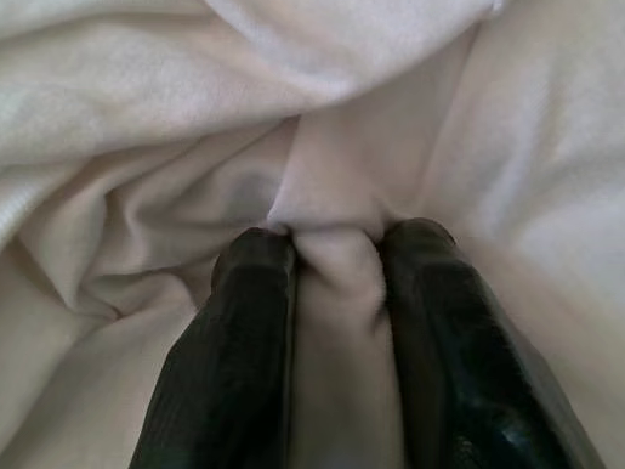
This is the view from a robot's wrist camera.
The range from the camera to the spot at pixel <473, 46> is 0.084 m.
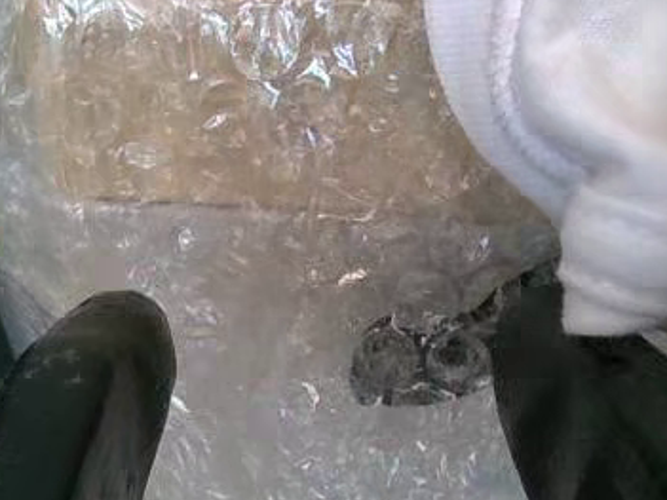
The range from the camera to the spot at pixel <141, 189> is 0.114 m.
